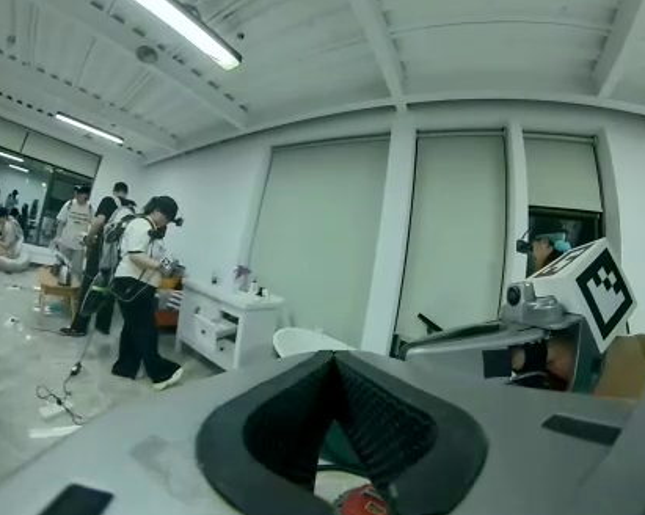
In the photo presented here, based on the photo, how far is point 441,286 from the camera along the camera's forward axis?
177.5cm

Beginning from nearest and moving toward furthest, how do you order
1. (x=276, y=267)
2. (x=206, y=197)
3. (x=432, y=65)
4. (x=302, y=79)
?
(x=432, y=65) → (x=302, y=79) → (x=276, y=267) → (x=206, y=197)

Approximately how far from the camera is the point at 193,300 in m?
2.164

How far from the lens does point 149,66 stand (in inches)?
59.44

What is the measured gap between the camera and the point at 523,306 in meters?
0.167

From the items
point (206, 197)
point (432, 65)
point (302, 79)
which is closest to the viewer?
point (432, 65)

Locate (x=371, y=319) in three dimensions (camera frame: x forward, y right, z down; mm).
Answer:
(1845, 383, 496)

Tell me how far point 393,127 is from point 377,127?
0.174m

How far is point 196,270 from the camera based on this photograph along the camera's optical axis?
2.980 metres

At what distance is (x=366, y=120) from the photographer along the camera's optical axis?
6.722 feet

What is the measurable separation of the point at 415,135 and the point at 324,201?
1.090m

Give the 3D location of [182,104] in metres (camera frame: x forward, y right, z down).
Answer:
(2.494, -1.857, -1.970)

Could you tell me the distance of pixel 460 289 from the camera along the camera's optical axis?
170.2 centimetres

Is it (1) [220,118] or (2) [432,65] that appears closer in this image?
(2) [432,65]

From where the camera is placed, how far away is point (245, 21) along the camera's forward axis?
1.265 meters

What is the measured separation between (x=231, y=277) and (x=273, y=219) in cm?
82.4

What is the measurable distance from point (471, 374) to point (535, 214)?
2.126 meters

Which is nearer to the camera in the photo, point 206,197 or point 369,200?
point 369,200

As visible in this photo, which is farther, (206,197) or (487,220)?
(206,197)

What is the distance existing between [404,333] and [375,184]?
1360 millimetres

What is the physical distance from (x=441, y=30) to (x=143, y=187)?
5.491m

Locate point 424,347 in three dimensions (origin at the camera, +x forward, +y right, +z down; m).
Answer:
(0.168, 0.077, 0.070)

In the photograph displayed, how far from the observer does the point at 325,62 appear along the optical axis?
1.643 meters
